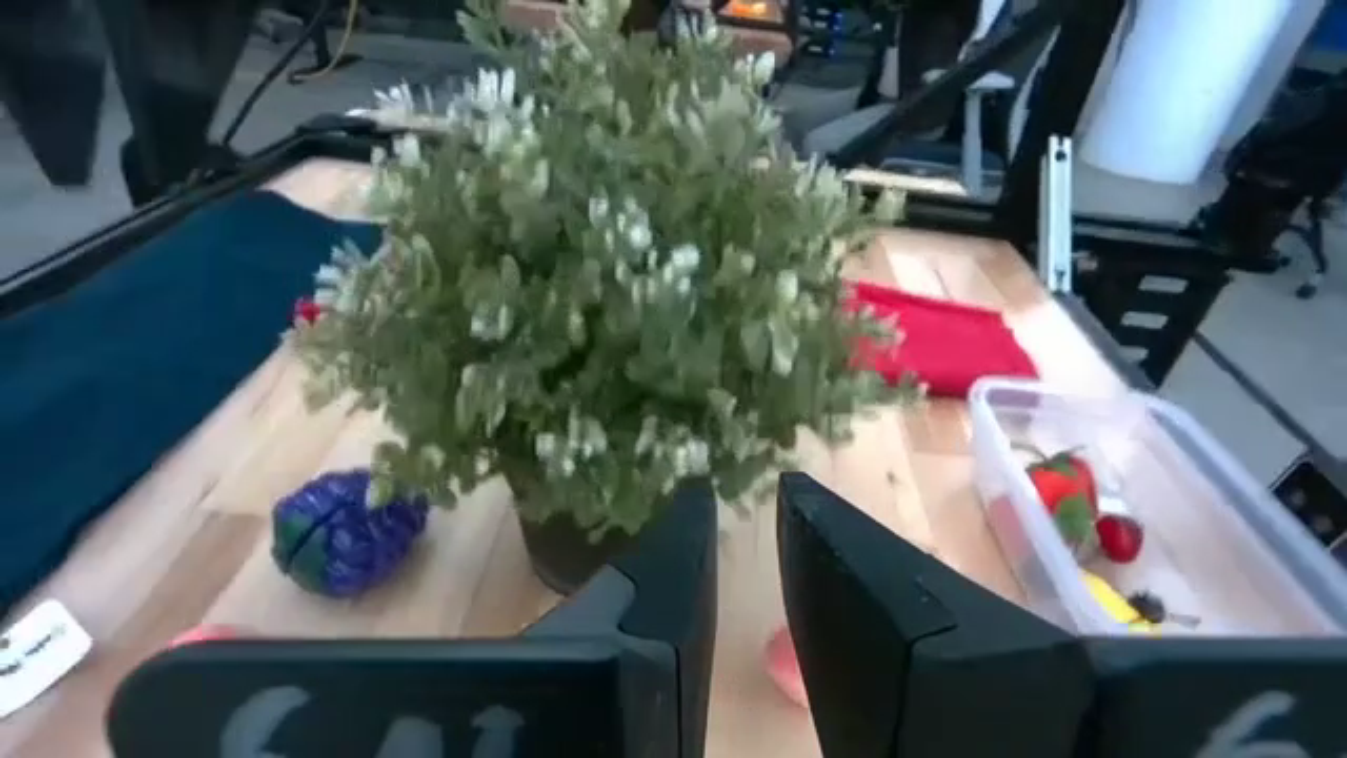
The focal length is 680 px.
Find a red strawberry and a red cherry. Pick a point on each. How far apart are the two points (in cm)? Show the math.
Red strawberry: pixel (1059, 474), depth: about 33.3 cm
Red cherry: pixel (1116, 527), depth: about 33.4 cm
Difference across the image: about 3.9 cm
Depth difference = 33.4 - 33.3 = 0.1 cm
Straight-line distance = sqrt(difference across the image^2 + depth difference^2) = sqrt(3.9^2 + 0.1^2) = 3.9 cm
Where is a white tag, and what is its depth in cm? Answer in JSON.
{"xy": [49, 643], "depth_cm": 24.0}
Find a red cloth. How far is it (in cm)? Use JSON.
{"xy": [956, 348], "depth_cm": 48.2}
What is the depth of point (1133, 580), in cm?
33.2
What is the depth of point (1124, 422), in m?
0.382
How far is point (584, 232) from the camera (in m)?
0.165
